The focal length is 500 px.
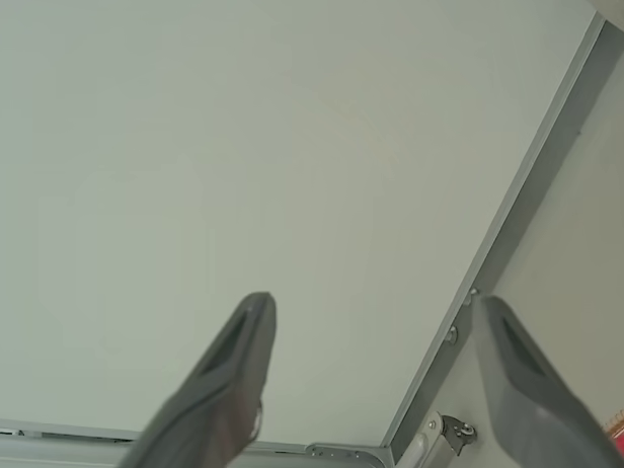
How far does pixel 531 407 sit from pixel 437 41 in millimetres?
637

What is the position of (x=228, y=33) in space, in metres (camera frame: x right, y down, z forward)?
(-0.097, -0.237, 0.618)

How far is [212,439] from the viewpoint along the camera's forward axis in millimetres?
78

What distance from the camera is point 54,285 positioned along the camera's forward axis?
0.754 metres

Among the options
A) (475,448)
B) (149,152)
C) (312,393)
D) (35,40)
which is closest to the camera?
(35,40)

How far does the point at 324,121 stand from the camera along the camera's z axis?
675 mm

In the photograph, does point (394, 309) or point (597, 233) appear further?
point (394, 309)

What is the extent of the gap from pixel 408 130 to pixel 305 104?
14.6cm

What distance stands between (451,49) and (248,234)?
0.377 metres

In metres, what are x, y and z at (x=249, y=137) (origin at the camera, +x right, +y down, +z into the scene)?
(-0.080, -0.127, 0.678)

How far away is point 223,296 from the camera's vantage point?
794 millimetres

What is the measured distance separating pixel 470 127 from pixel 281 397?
22.80 inches

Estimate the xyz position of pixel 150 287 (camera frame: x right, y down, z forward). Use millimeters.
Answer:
(-242, 82, 774)

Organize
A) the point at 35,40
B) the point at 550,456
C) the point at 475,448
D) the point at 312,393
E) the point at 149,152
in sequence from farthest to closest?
the point at 312,393, the point at 475,448, the point at 149,152, the point at 35,40, the point at 550,456

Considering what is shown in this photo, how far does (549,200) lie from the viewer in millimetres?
759

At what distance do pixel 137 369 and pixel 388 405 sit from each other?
0.470 meters

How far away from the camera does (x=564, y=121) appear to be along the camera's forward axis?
2.494 feet

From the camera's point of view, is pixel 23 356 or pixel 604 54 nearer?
pixel 604 54

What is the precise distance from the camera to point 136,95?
641mm

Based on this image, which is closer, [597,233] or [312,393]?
[597,233]

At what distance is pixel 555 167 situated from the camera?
2.510 feet

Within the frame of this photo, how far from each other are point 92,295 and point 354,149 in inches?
17.55

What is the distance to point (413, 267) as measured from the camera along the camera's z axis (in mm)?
801
